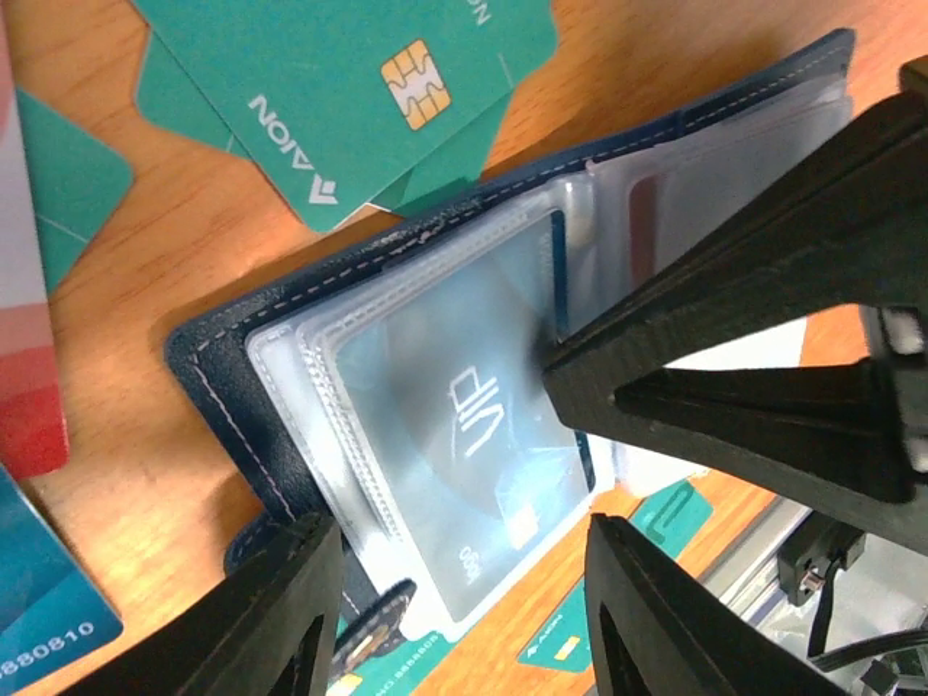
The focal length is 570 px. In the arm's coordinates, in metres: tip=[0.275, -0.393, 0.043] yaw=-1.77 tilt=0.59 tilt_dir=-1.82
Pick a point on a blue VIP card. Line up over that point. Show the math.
Blue VIP card: pixel (55, 616)
Going straight down, the gripper lands at: (409, 481)
Gap right in the image ≈ -0.060 m
Gap up in the image ≈ -0.010 m
Image right, in the arm's axes = (cos(yaw), sin(yaw)) = (cos(-1.77), sin(-1.77)) = (-0.198, -0.980)
Image up, in the arm's axes = (-sin(yaw), cos(yaw)) = (0.980, -0.198)
Move = gap right · image right + gap up · image up = -0.060 · (-0.198, -0.980) + (-0.010) · (0.980, -0.198) = (0.002, 0.061) m
Target = tip + move = (0.275, -0.393) + (0.002, 0.061) = (0.277, -0.332) m
Length of the move = √(0.002² + 0.061²) = 0.061 m
Already lined up (within 0.02 m)? 0.061 ≥ 0.02, so no
